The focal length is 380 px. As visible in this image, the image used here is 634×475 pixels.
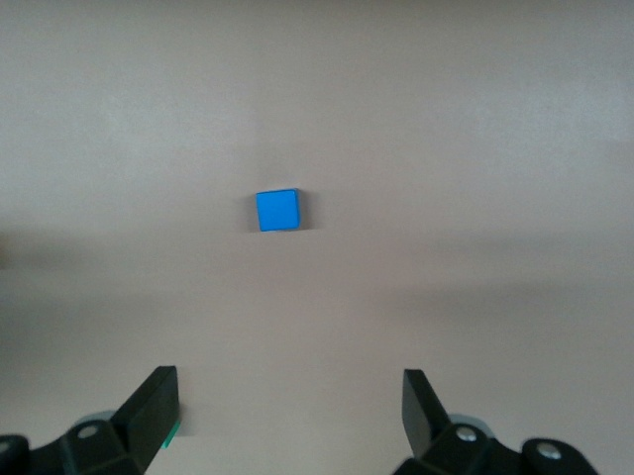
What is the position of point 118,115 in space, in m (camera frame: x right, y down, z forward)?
(-0.270, -0.166, 0.510)

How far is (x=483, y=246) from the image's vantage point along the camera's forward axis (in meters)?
0.531

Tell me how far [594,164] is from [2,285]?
85.1cm

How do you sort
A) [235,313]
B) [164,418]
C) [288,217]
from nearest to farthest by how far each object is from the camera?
1. [164,418]
2. [288,217]
3. [235,313]

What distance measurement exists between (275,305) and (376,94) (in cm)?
32.0

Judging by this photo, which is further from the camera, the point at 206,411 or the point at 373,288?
the point at 206,411

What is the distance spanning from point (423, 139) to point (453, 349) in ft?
0.999

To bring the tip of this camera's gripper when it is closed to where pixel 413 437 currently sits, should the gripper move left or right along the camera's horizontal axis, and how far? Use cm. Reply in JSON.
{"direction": "right", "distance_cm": 4.3}

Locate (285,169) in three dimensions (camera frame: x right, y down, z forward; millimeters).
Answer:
(-46, -94, 518)

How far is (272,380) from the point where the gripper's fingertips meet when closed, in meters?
0.441

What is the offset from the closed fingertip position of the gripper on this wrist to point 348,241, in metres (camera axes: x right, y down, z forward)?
(0.051, -0.056, 0.370)

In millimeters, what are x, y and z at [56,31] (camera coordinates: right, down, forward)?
(-340, -270, 492)

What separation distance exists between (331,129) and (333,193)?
3.35 inches

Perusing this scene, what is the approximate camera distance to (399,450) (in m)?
0.588

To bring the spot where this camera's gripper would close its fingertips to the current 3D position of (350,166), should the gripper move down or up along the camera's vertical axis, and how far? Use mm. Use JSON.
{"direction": "up", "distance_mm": 157}

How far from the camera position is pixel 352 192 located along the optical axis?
1.712 feet

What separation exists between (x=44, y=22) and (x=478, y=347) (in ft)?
2.415

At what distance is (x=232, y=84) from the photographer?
19.68 inches

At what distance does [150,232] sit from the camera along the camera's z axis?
1.764 feet

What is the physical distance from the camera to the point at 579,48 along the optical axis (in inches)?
18.98

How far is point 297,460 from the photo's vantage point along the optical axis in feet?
1.955

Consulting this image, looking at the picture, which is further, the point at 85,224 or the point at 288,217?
the point at 85,224

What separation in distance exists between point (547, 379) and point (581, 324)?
9.6 cm

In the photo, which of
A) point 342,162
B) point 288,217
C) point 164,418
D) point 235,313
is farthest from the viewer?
point 235,313

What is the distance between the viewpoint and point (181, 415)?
0.586 m

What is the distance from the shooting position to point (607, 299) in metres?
0.540

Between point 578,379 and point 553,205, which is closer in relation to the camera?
point 553,205
